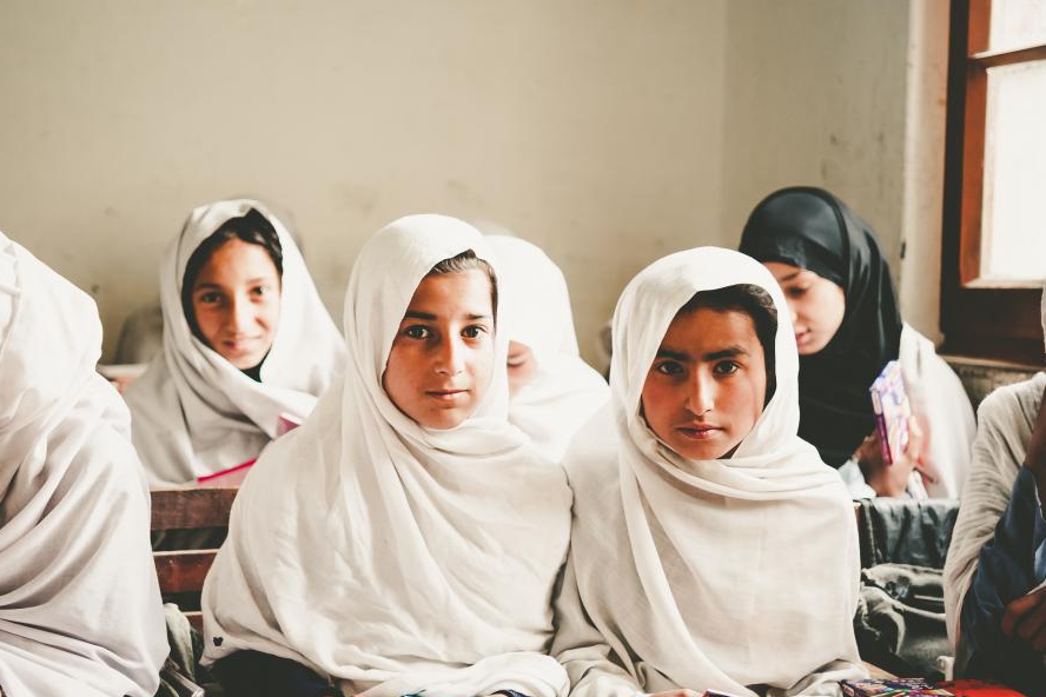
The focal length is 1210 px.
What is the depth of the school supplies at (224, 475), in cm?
338.1
